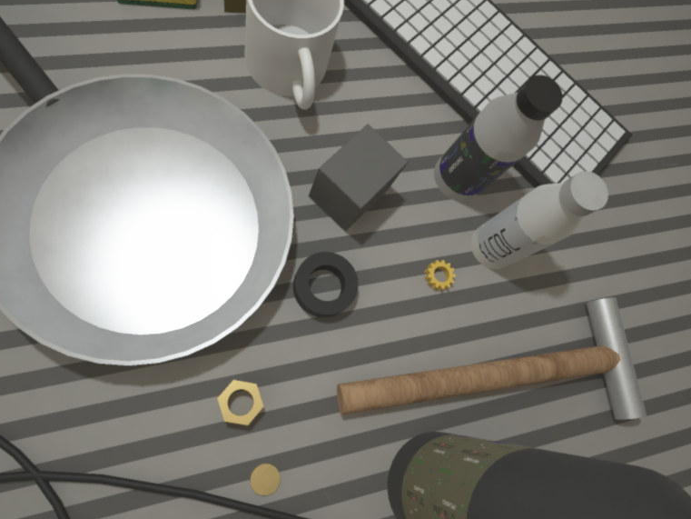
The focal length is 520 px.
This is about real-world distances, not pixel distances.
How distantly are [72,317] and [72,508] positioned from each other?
0.466 ft

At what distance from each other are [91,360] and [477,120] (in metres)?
0.351

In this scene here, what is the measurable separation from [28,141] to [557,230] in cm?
42.4

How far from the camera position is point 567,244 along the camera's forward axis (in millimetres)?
529

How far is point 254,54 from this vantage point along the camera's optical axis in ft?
1.536

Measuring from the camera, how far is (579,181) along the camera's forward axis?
1.224ft

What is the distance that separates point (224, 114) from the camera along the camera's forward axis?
44.9 centimetres

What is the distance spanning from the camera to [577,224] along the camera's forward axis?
1.309 ft

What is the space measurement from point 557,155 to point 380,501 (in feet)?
1.239

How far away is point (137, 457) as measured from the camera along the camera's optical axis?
40.1 centimetres

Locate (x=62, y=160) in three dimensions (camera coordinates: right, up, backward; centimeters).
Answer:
(-24.3, 8.5, -44.2)

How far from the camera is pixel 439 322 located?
1.574ft

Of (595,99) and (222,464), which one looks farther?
(595,99)

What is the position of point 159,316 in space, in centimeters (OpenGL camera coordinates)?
(-15.4, -4.7, -42.6)

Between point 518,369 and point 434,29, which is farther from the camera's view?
point 434,29

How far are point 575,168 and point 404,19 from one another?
23.4 centimetres

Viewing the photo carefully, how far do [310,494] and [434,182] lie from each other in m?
0.307

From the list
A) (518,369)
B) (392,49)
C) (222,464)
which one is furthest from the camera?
(392,49)

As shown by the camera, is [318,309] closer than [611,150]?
Yes

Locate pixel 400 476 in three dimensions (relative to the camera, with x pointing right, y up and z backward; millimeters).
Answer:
(43, -170, -406)

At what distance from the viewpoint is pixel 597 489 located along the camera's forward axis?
0.221 metres

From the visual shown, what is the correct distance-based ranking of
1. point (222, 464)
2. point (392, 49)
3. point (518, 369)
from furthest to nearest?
point (392, 49) > point (518, 369) > point (222, 464)

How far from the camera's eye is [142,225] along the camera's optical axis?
44.2cm
